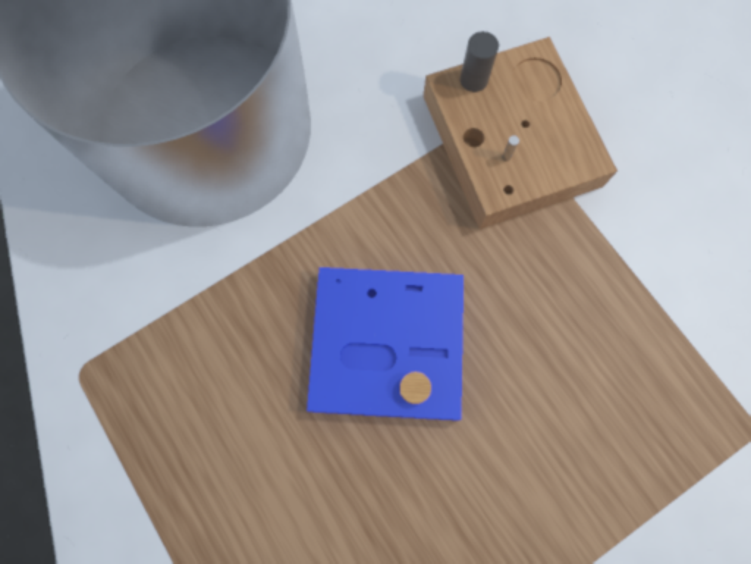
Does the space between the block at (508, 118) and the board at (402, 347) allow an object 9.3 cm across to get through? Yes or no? no
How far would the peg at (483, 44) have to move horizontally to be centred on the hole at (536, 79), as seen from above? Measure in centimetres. 5.5
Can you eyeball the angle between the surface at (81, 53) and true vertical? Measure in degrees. 2
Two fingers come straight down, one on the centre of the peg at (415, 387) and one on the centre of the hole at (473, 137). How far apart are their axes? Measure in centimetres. 21.8
